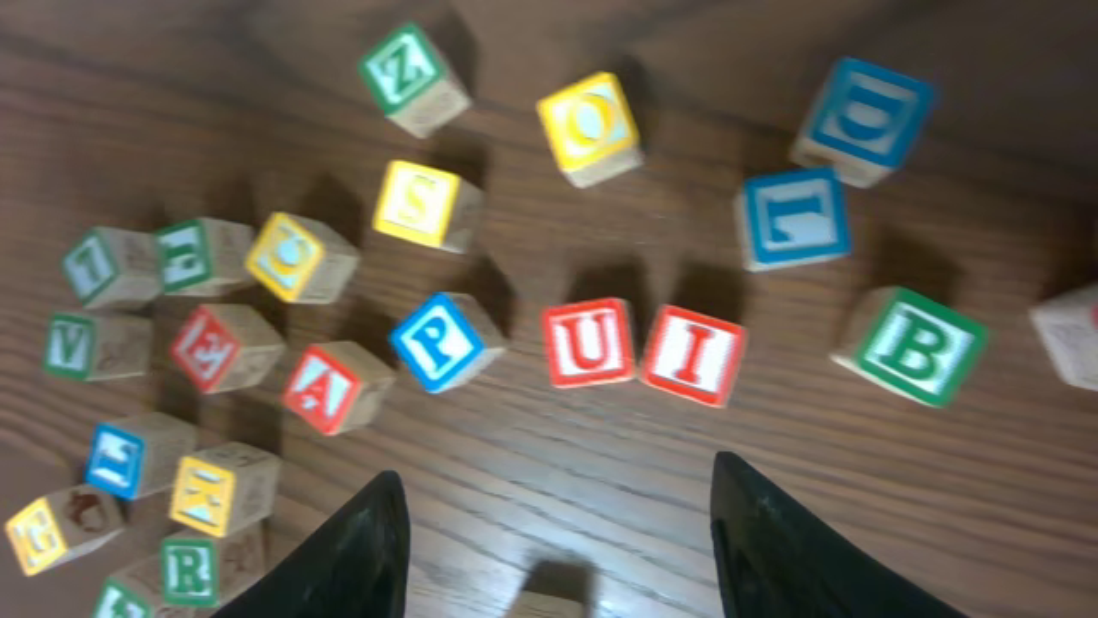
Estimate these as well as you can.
Query: For a two-finger grasp, how wide is the red-framed cube @ column 695, row 342 (cm)? Just the number.
Result: 3.2
Query: For a two-finger grasp, how wide is the yellow-faced cube @ column 429, row 203 (cm)? Just the number.
Result: 3.9
Query: How far does the yellow-faced cube @ column 429, row 203 lie from the point of view of this shot (cm)? Just the number.
Result: 22.2
Query: Measure the straight-line distance from the yellow-faced cube @ column 429, row 203 to the red-framed cube @ column 695, row 342. [cm] Just the number.
Result: 11.6
